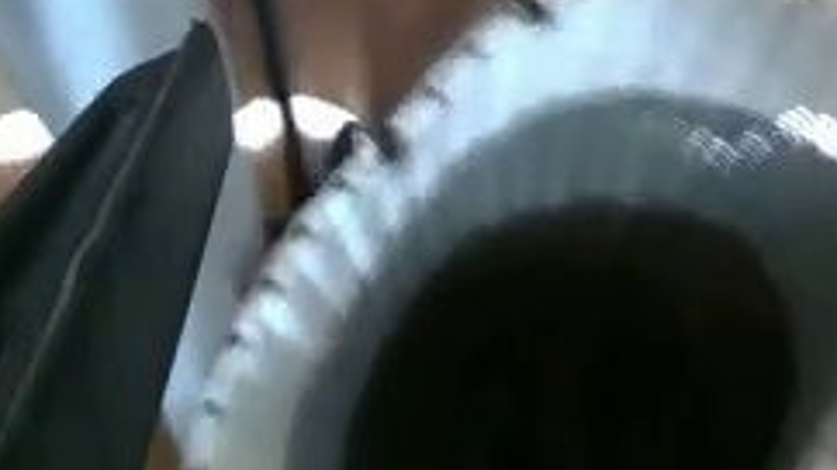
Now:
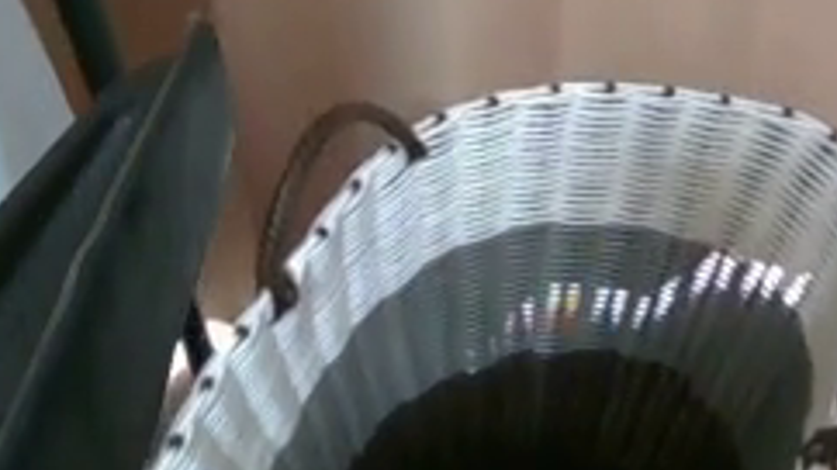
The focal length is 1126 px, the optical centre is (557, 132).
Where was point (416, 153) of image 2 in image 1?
[534, 15]
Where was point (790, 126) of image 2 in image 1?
out of view
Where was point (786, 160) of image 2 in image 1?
out of view
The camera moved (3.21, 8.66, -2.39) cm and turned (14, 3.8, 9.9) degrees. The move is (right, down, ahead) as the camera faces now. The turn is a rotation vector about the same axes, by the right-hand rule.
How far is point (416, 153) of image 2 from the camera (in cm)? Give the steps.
Same point in image 1: (534, 15)
Lens distortion: small
Corrected for the turn = (534, 15) rotated by (-14, -3.8, -9.9) degrees = (463, 303)
Shift in y = 303 - 153 = 150 px
Pixels from centre = 303 - 132 = 171 px
Depth = (focal length * move down - pixels from centre * move ahead) / shift = (1126 * 8.66 - 171 * (-2.39)) / 150 = (9751.16 - (-408.69)) / 150 = 10159.85 / 150 = 67.7 cm
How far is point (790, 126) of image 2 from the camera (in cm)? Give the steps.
Same point in image 1: out of view, so can't triangulate
Estimated depth ≈ 72.6 cm
